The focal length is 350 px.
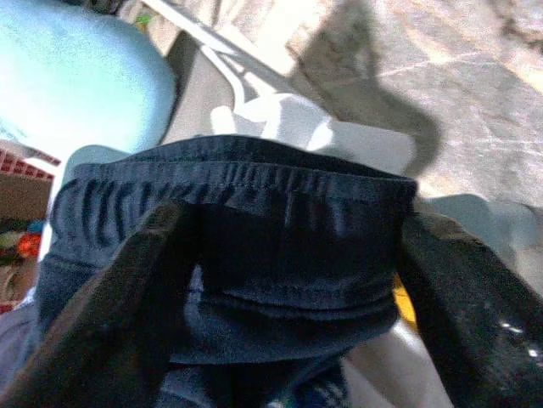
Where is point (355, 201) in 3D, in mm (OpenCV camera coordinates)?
(23, -1, 95)

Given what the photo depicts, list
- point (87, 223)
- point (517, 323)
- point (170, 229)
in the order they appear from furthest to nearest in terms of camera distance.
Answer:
1. point (87, 223)
2. point (170, 229)
3. point (517, 323)

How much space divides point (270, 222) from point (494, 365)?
0.191 feet

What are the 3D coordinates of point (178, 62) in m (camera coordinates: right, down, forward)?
(-0.193, -0.288, 0.692)

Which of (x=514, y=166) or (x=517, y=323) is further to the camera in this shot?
(x=514, y=166)

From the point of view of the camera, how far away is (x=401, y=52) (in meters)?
0.800

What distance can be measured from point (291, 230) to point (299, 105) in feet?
0.258

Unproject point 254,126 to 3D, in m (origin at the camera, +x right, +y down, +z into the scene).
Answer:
(-0.008, -0.034, 0.148)

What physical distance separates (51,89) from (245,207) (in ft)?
2.168

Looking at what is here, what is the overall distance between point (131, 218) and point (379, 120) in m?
0.788

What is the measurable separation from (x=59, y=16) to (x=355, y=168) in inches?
25.89

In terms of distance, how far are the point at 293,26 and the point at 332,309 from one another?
111.0 cm

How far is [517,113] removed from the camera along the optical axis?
0.630 m

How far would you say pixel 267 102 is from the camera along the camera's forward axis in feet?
0.522

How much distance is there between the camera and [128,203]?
12.1 cm

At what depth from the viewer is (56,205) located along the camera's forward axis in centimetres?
13.3

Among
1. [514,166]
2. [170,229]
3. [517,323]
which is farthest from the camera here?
[514,166]

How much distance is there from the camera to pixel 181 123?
636mm

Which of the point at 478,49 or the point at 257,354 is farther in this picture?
the point at 478,49

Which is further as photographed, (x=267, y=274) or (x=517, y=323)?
(x=267, y=274)

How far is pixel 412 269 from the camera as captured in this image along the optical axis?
0.082 metres

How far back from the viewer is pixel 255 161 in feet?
0.351

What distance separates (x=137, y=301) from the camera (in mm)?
61
